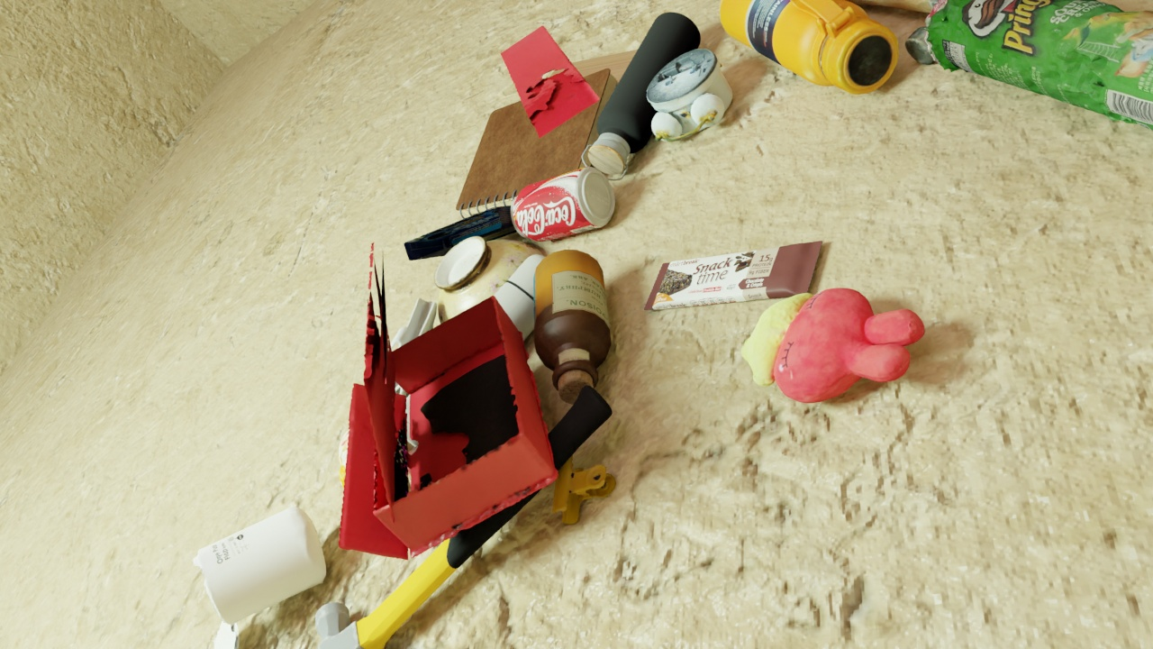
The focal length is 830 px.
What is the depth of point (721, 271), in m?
0.693
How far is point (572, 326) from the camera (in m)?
0.702
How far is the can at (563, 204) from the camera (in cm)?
88.7
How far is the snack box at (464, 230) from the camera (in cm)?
96.5
